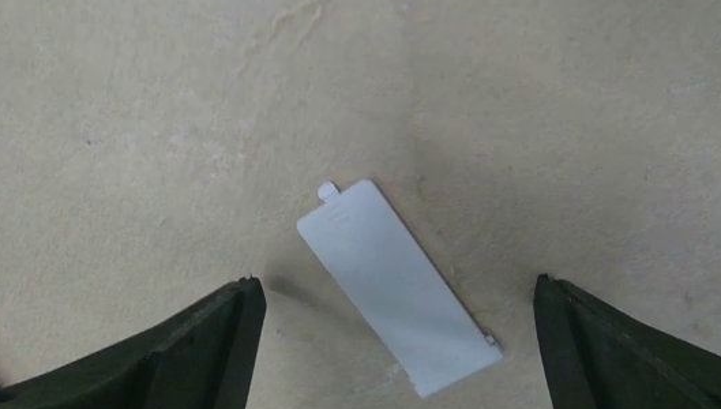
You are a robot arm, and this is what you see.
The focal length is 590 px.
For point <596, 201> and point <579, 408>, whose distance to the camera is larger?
point <596, 201>
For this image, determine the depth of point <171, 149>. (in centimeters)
15.5
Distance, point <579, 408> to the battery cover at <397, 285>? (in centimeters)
5.9
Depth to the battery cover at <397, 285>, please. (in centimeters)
15.7
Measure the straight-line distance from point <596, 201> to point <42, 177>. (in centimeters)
14.5
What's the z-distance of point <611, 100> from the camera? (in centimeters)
13.1
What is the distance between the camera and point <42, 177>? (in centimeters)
16.5
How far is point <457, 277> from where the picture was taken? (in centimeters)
15.5
